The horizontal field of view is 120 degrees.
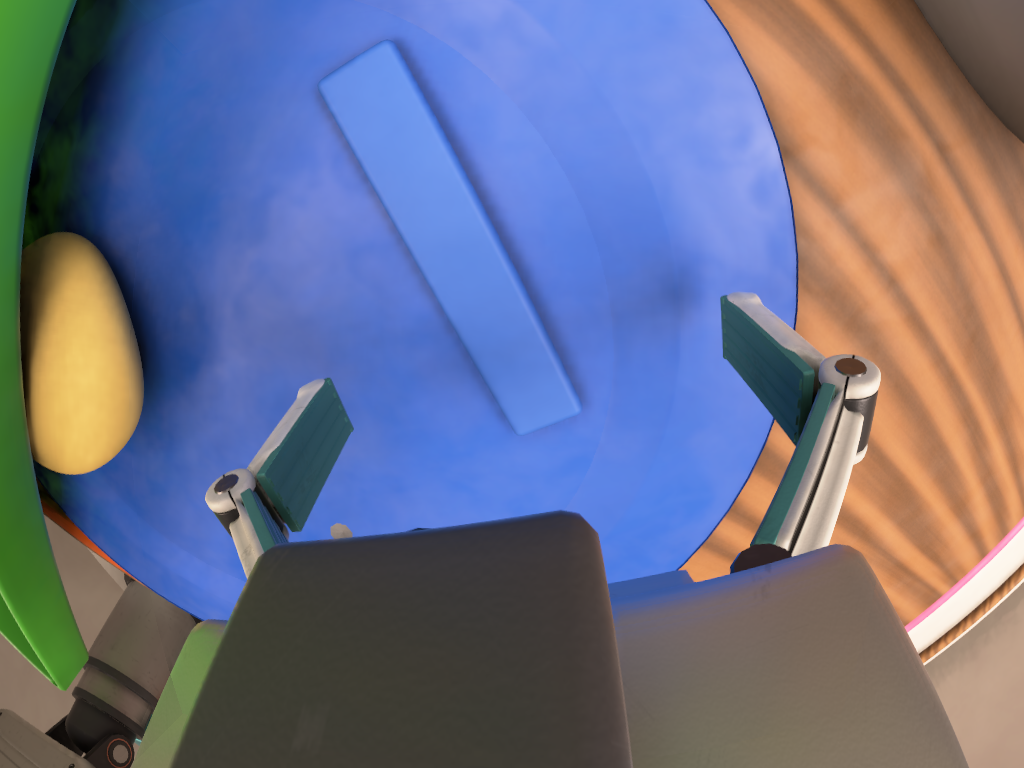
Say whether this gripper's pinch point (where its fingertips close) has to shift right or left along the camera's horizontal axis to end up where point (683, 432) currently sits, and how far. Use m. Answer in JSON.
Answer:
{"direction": "right", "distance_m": 0.077}

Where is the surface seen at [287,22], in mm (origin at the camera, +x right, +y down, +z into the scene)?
(-90, -144, 142)

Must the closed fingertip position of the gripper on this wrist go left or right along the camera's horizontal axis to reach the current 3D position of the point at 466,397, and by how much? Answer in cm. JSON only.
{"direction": "left", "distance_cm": 2.6}

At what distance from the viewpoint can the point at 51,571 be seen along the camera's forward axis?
191mm

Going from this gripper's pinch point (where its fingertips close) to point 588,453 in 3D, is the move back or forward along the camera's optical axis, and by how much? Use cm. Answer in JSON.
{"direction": "forward", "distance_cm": 6.7}

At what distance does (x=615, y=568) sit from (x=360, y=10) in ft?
1.005

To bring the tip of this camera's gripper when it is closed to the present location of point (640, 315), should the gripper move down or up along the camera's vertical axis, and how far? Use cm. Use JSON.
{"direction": "up", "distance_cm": 2.2}

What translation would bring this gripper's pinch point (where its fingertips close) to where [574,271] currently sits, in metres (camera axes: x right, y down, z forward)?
(0.021, -0.039, 0.022)

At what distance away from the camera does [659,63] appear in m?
0.142

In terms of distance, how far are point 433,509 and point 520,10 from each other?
0.796 feet

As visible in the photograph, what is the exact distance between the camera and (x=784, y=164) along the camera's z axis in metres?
0.171

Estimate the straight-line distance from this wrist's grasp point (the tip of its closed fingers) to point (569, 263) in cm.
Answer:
5.0

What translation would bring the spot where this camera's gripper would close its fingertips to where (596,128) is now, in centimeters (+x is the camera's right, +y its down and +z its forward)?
(2.6, -8.7, -1.3)

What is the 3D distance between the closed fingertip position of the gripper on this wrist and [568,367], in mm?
49

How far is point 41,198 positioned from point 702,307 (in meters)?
0.356

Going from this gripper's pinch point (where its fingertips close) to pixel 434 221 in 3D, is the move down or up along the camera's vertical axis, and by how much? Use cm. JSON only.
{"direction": "up", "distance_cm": 5.5}

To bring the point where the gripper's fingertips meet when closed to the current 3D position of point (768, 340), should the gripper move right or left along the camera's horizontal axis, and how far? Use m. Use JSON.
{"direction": "right", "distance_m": 0.068}

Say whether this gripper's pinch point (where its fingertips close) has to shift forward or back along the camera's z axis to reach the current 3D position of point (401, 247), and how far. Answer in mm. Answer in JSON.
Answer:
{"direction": "forward", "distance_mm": 19}

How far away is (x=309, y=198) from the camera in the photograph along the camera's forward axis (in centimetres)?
18.1

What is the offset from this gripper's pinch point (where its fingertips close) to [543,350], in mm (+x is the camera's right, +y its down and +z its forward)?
(9, -7, 32)
